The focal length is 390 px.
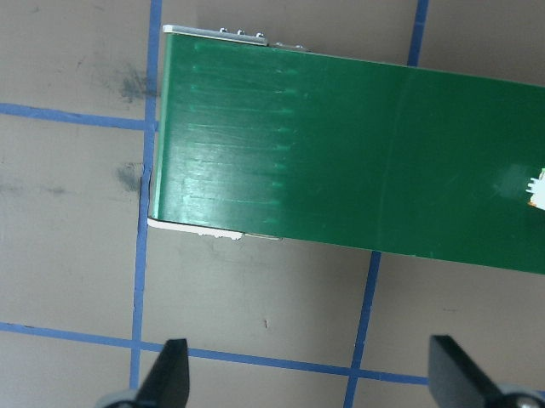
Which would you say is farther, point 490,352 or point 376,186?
point 490,352

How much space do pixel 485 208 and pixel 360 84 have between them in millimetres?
142

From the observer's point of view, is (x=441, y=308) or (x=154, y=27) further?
(x=441, y=308)

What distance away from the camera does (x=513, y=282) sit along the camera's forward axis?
0.405 metres

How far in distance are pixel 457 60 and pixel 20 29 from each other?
41.2cm

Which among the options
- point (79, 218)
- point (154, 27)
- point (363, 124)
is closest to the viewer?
point (363, 124)

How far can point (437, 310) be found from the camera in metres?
0.414

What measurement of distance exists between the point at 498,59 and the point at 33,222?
485 millimetres

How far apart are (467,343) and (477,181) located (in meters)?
0.204

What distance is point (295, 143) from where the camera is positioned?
1.027 feet

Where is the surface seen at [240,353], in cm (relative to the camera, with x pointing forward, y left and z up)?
(42.9, 4.0, -16.6)

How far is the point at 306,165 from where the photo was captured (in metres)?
0.316

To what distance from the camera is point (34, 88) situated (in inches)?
14.98

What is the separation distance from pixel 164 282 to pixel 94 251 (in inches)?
3.13

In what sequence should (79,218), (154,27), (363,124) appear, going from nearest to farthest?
(363,124), (154,27), (79,218)

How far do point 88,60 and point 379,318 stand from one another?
389mm

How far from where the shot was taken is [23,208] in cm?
40.4

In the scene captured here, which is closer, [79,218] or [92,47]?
[92,47]

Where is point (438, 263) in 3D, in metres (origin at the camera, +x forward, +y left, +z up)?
(0.403, -0.165, -0.063)

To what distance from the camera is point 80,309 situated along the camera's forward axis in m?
0.425

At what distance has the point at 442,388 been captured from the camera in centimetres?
13.3

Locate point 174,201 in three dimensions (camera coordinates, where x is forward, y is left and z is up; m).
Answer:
(0.323, 0.084, 0.001)

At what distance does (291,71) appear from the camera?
303 millimetres
